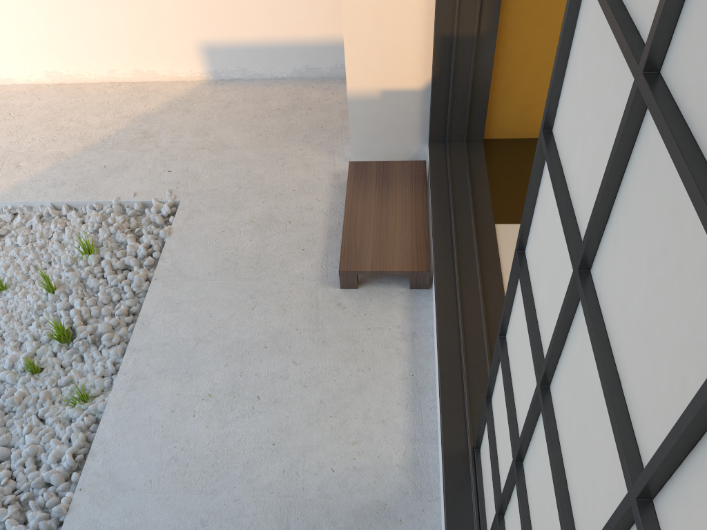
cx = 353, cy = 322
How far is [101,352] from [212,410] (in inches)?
22.6

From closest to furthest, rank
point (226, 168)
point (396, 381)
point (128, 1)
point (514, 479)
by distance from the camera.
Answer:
point (514, 479) < point (396, 381) < point (226, 168) < point (128, 1)

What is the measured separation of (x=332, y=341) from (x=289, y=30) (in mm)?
1954

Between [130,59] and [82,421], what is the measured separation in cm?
230

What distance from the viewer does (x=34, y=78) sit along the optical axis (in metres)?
3.57

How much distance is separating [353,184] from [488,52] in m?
0.76

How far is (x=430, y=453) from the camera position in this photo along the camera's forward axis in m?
1.94

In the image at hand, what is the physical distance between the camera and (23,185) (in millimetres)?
2960

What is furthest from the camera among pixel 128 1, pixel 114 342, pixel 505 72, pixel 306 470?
pixel 128 1

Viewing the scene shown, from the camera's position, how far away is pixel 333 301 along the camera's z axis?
2372 millimetres

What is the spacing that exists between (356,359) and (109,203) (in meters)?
1.51

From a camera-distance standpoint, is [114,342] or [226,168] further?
[226,168]

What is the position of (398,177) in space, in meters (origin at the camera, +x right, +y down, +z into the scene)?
(0.20, -0.64, 2.69)

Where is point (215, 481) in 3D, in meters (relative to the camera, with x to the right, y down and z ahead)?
(-0.43, 0.50, 1.91)

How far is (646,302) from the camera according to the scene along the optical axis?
23.2 inches

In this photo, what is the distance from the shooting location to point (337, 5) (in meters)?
3.16

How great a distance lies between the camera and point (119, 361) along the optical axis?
90.2 inches

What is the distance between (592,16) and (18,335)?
7.63 ft

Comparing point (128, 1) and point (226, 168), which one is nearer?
point (226, 168)

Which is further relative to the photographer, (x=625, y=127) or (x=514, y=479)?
(x=514, y=479)

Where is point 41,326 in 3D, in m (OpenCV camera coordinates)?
(-1.22, 0.01, 2.39)

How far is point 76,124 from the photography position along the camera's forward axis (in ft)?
10.8

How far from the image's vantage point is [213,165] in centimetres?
298
